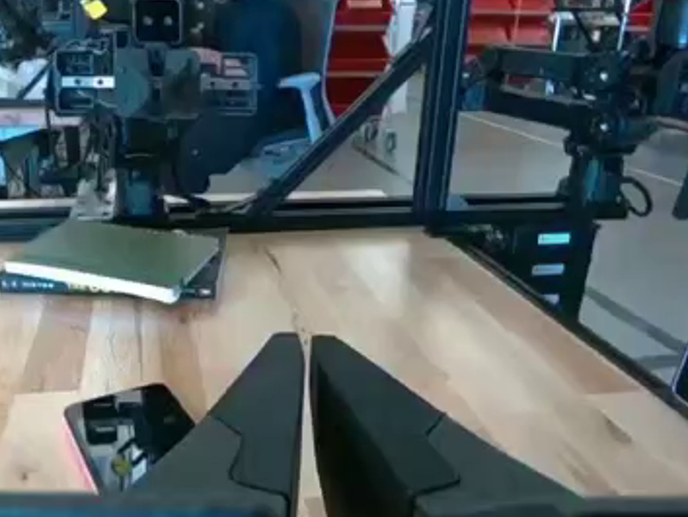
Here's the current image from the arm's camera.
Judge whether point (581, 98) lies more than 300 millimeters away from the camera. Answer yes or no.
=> Yes
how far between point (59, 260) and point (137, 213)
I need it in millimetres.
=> Approximately 143 millimeters
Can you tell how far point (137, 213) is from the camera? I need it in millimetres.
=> Approximately 706 millimeters
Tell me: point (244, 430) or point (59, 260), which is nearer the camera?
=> Point (244, 430)
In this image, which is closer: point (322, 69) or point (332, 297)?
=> Point (332, 297)
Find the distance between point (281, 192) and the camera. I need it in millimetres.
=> Approximately 754 millimeters
